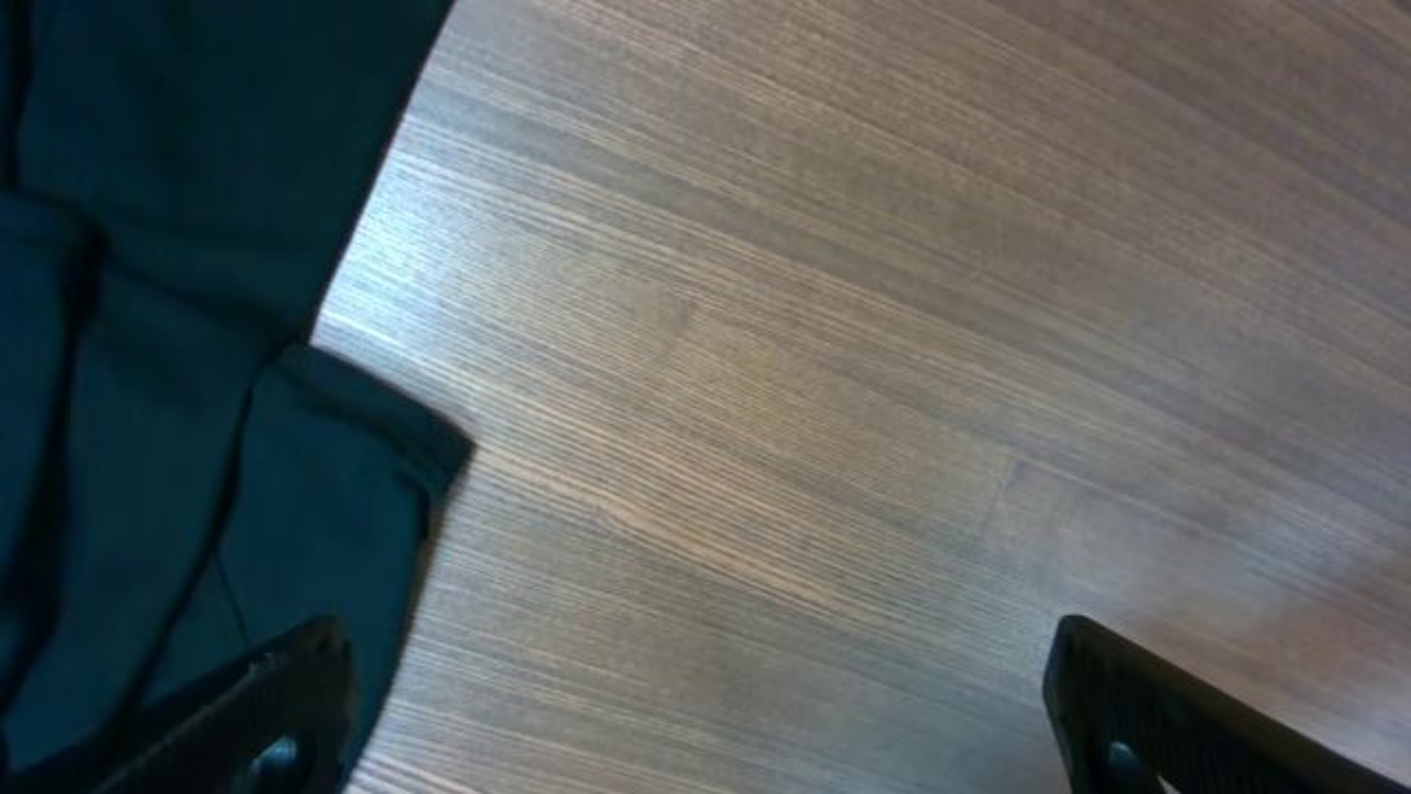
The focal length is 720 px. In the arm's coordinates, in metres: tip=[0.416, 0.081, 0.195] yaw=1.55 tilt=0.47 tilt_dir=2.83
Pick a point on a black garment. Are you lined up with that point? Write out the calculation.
Black garment: pixel (199, 111)
Spot straight below the gripper: (633, 473)
Gap right in the picture ~ -0.163 m
Gap up in the picture ~ 0.137 m
Picture right, in the arm's axes = (cos(yaw), sin(yaw)) = (cos(1.55), sin(1.55)) = (0.021, 1.000)
Picture up, in the arm's axes = (-sin(yaw), cos(yaw)) = (-1.000, 0.021)
Move = gap right * picture right + gap up * picture up = -0.163 * (0.021, 1.000) + 0.137 * (-1.000, 0.021) = (-0.140, -0.160) m
Goal = tip + move = (0.416, 0.081) + (-0.140, -0.160) = (0.276, -0.079) m
Length of the move = sqrt((-0.140)**2 + (-0.160)**2) = 0.213 m
Lined up (within 0.02 m)? 0.213 >= 0.02, so no
